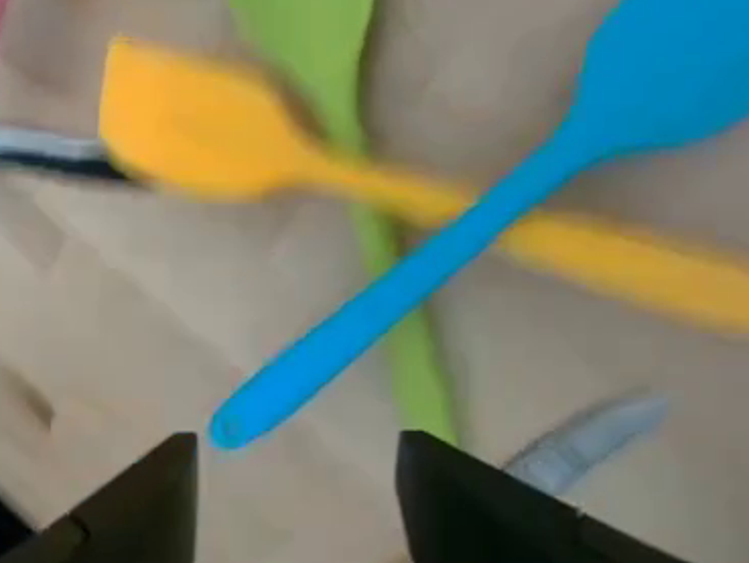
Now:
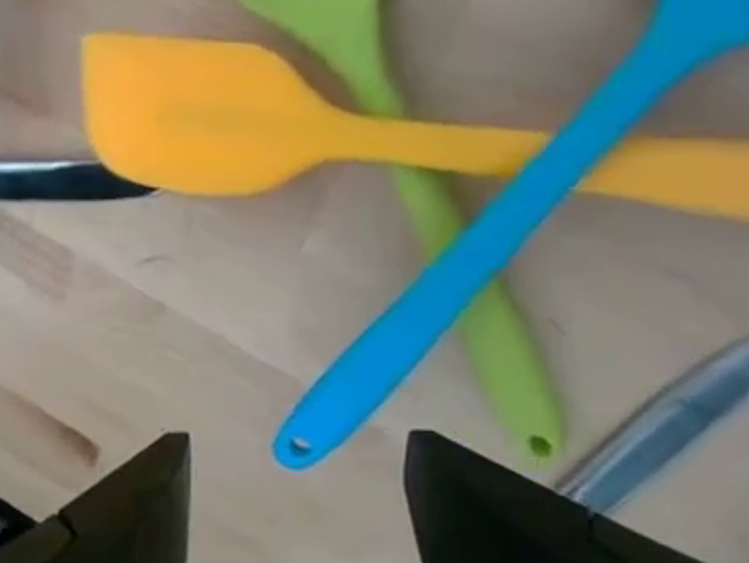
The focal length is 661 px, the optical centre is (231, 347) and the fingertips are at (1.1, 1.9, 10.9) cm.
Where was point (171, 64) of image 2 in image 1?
[180, 78]
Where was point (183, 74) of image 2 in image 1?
[189, 88]
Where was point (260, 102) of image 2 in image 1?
[249, 126]
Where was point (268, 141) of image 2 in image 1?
[251, 159]
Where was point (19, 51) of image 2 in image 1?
[53, 43]
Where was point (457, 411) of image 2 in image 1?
[372, 418]
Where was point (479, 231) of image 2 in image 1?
[410, 265]
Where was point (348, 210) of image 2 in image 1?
[307, 232]
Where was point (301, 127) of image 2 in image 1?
[280, 153]
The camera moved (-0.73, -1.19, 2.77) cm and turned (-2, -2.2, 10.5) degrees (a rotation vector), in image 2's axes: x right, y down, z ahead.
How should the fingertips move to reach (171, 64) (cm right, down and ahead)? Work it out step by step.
Match in image 1: (180, 78)
Lens distortion: small
Without the rotation = (180, 78) rotated by (2, 2.2, -10.5) degrees = (154, 64)
Disparity in x = 154 − 171 = -17 px
Pixels from centre = 154 − 231 = -77 px
Depth = (focal length × move right − pixels from centre × move ahead) / disparity = (661 × (-0.73) − (-77) × 2.77) / (-17) = (-482.53 − (-213.29)) / (-17) = -269.24 / (-17) = 15.8 cm
Right of the camera = (x − centre x) × depth / focal length = (171 − 231) × 15.8 / 661 = -1.4 cm
Down from the camera = (y − centre y) × depth / focal length = (64 − 347) × 15.8 / 661 = -6.8 cm
From the fingertips = (right, down, depth) − fingertips = (-1.4, -6.8, 15.8) − (1.1, 1.9, 10.9) = (-2.5, -8.7, 4.9) cm
Is that point where the fingertips would close? no
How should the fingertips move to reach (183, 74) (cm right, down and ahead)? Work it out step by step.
Match in image 1: (189, 88)
Lens distortion: small
Without the rotation = (189, 88) rotated by (2, 2.2, -10.5) degrees = (165, 72)
Disparity in x = 165 − 183 = -18 px
Pixels from centre = 165 − 231 = -66 px
Depth = (focal length × move right − pixels from centre × move ahead) / disparity = (661 × (-0.73) − (-66) × 2.77) / (-18) = (-482.53 − (-182.82)) / (-18) = -299.71 / (-18) = 16.7 cm
Right of the camera = (x − centre x) × depth / focal length = (183 − 231) × 16.7 / 661 = -1.2 cm
Down from the camera = (y − centre y) × depth / focal length = (74 − 347) × 16.7 / 661 = -6.9 cm
From the fingertips = (right, down, depth) − fingertips = (-1.2, -6.9, 16.7) − (1.1, 1.9, 10.9) = (-2.3, -8.8, 5.8) cm
Is that point where the fingertips would close? no
